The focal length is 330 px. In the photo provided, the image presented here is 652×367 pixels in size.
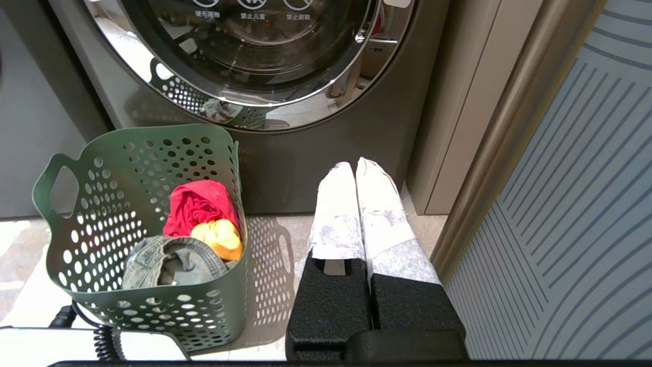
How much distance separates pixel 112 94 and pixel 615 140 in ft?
2.44

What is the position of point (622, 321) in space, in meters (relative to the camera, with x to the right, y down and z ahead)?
(0.218, 0.103, 0.236)

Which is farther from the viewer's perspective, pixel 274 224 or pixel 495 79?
pixel 274 224

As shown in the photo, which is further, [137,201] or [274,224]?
[274,224]

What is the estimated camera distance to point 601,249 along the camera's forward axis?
0.25 metres

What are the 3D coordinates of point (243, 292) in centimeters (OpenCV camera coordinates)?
(-13.7, 18.4, 54.8)

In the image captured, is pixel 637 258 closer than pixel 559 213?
Yes

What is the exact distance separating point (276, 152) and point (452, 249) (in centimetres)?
42.4

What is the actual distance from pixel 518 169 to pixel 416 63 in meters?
0.34

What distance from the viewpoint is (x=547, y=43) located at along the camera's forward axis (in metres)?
0.28

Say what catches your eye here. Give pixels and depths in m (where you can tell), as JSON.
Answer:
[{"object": "coiled black cable", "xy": [102, 342]}, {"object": "basket", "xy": [138, 152], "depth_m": 0.673}, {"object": "ribbed wall panel", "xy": [586, 204], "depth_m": 0.259}]

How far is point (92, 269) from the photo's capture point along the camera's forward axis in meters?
0.53

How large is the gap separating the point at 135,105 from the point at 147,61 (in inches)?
4.49

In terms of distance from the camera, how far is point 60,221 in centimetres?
48.0

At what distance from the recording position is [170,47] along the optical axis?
558 millimetres

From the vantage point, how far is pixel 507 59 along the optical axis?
58.8 cm

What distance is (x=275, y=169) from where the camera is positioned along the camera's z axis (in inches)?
30.04

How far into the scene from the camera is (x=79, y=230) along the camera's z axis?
1.700 ft
